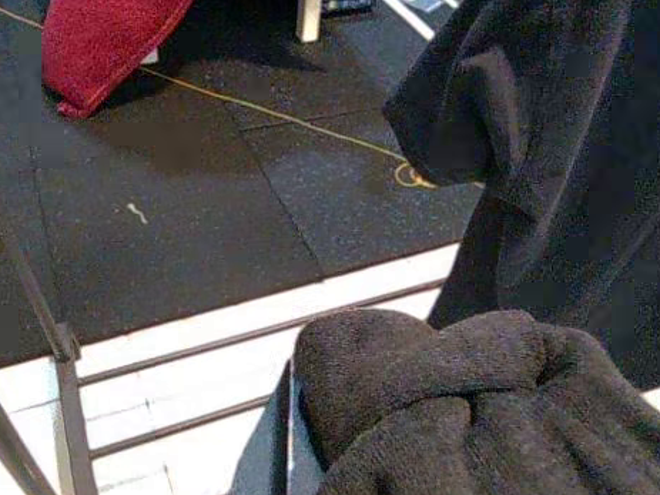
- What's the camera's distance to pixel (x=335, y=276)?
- Looks like 1069 mm.
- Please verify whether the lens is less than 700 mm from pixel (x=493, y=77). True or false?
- true
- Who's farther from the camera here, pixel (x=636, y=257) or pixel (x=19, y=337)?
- Pixel (x=19, y=337), it's more distant.
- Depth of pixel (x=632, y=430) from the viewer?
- 80 mm or so.
